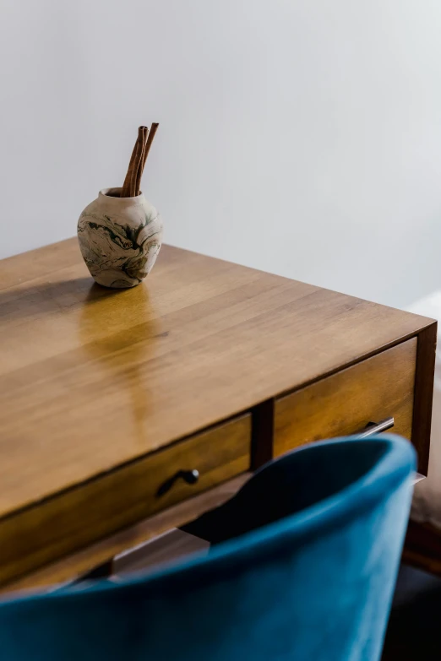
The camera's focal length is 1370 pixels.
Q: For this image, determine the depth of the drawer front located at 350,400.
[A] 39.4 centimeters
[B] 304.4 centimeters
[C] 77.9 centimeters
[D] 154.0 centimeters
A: [D] 154.0 centimeters
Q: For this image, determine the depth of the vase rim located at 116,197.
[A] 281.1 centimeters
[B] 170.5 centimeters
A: [B] 170.5 centimeters
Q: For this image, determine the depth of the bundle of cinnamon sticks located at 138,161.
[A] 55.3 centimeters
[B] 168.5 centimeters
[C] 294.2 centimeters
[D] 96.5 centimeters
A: [B] 168.5 centimeters
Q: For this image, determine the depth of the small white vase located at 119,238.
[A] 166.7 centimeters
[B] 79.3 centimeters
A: [A] 166.7 centimeters
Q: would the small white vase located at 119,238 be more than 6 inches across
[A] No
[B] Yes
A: [A] No
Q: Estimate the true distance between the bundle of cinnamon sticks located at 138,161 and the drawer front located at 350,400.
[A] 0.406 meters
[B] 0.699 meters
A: [A] 0.406 meters
